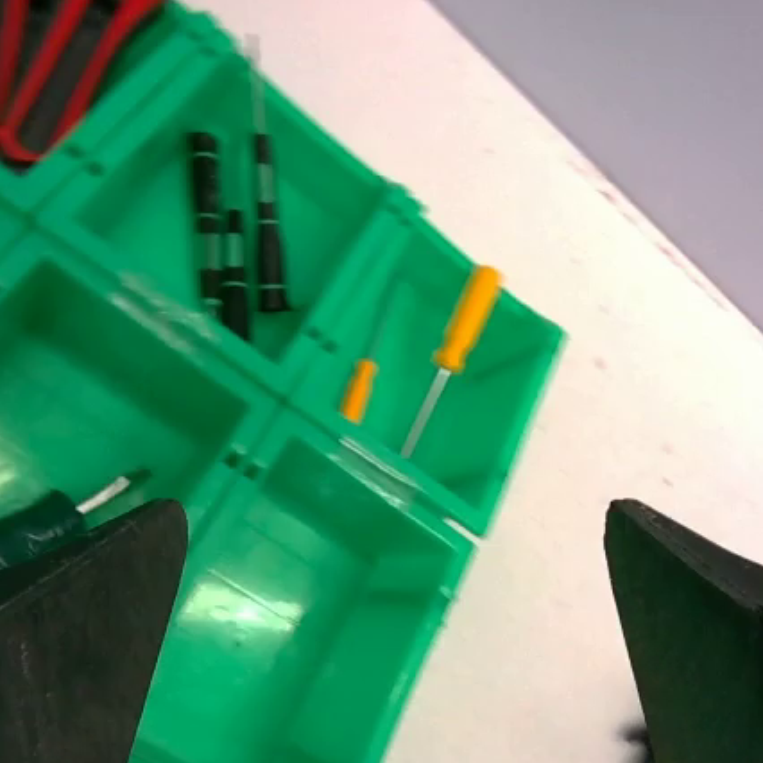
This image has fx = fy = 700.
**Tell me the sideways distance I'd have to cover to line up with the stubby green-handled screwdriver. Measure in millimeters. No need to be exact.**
167 to the left

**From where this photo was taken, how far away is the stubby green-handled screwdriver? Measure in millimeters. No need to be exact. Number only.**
289

